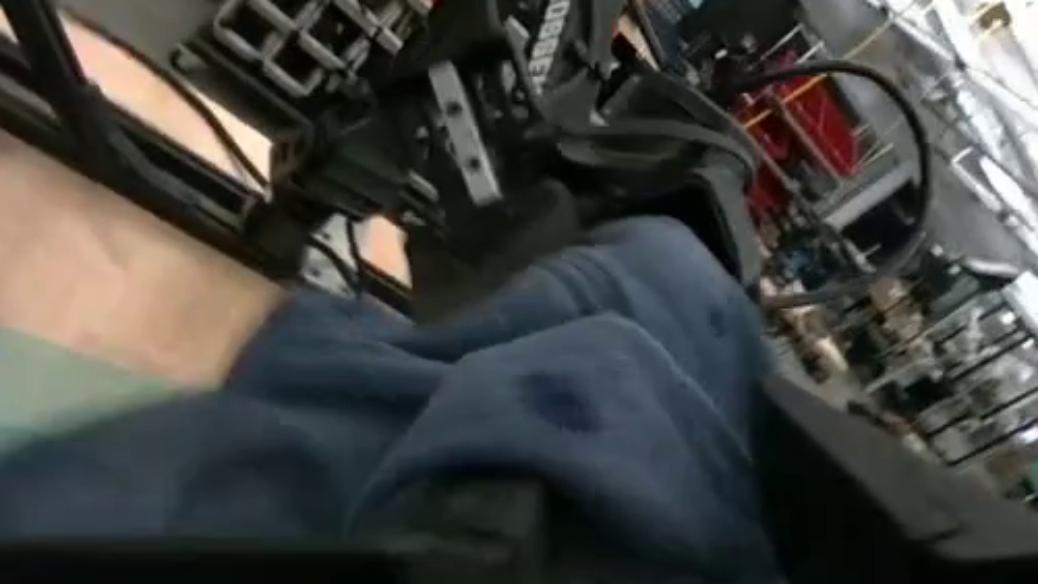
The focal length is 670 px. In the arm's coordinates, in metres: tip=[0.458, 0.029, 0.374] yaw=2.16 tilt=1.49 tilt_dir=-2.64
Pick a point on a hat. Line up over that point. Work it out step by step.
Hat: pixel (552, 409)
Going straight down, the gripper lands at: (660, 402)
Offset right in the picture ≈ -0.020 m
Offset up in the picture ≈ -0.017 m
Picture right, in the arm's axes = (cos(yaw), sin(yaw)) = (cos(2.16), sin(2.16)) = (-0.556, 0.831)
Picture up, in the arm's axes = (-sin(yaw), cos(yaw)) = (-0.831, -0.556)
Move = offset right × picture right + offset up × picture up = -0.020 × (-0.556, 0.831) + (-0.017) × (-0.831, -0.556) = (0.025, -0.007) m
New position = tip + move = (0.458, 0.029) + (0.025, -0.007) = (0.483, 0.022) m
Length of the move = √(0.025² + (-0.007)²) = 0.026 m
Lined up before the move (within 0.02 m)? 0.026 ≥ 0.02, so no
